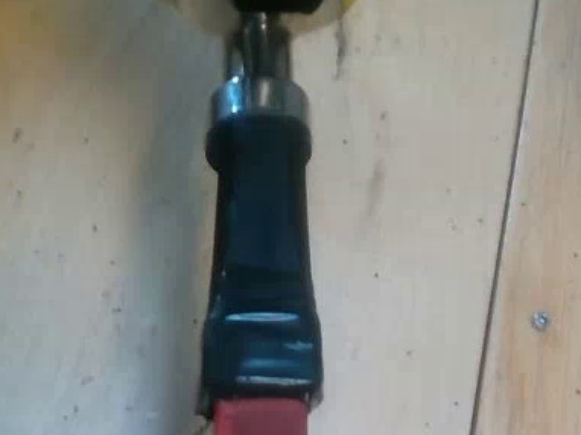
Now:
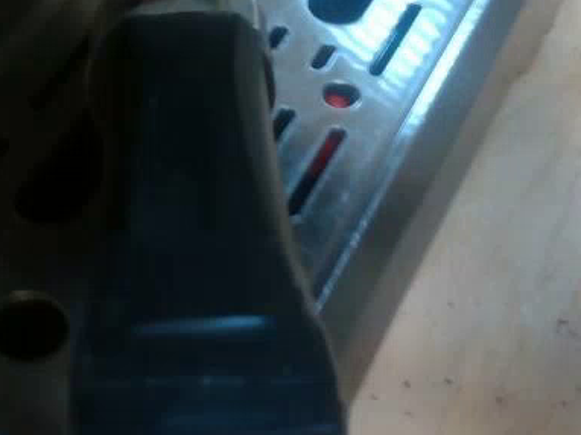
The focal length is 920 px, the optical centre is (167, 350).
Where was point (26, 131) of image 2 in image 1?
out of view
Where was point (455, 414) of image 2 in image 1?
out of view
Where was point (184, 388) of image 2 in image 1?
moved
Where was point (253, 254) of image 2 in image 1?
moved
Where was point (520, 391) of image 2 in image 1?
out of view
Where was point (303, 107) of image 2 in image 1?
out of view
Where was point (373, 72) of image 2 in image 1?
out of view
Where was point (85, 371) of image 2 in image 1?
moved
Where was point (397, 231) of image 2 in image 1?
out of view
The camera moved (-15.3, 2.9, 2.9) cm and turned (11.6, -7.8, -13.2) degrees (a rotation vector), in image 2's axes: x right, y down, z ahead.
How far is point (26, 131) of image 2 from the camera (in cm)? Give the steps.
Same point in image 1: out of view, so can't triangulate
Depth by eye ≈ 25.3 cm
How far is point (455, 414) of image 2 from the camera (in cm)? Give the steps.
Same point in image 1: out of view, so can't triangulate
Depth by eye ≈ 27.4 cm
